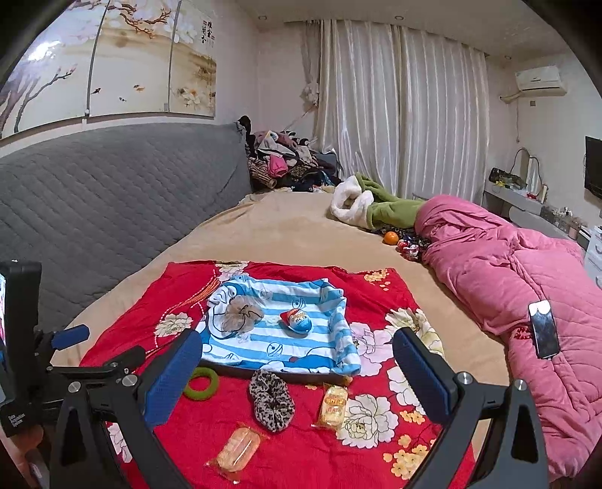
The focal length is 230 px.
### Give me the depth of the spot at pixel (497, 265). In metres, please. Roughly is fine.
0.53

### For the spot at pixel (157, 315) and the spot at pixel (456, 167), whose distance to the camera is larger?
spot at pixel (456, 167)

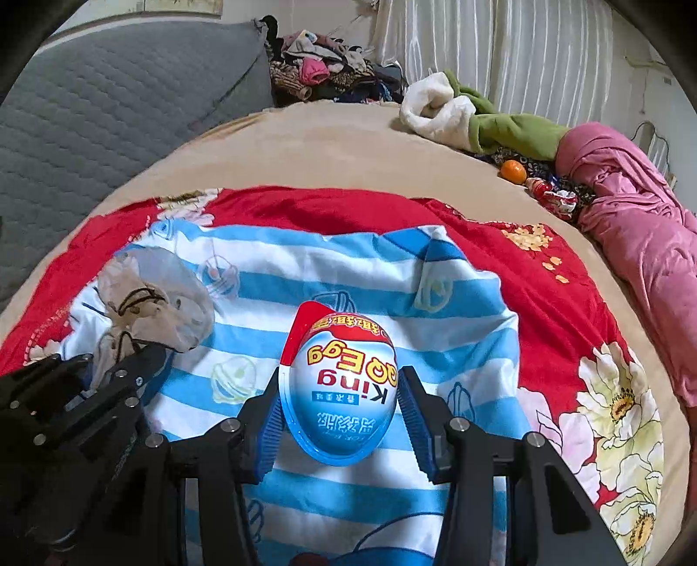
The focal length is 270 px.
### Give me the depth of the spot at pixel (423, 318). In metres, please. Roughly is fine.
0.17

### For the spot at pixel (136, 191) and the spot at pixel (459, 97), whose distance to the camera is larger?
spot at pixel (459, 97)

